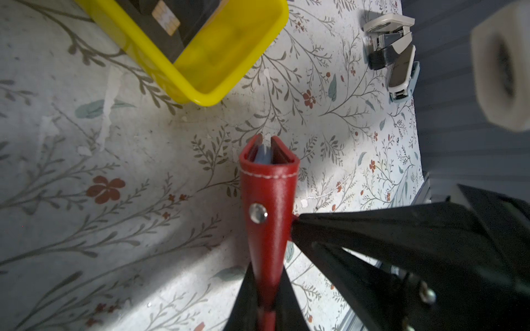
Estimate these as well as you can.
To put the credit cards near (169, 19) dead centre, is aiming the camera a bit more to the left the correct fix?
yes
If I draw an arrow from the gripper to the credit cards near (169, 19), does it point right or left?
left
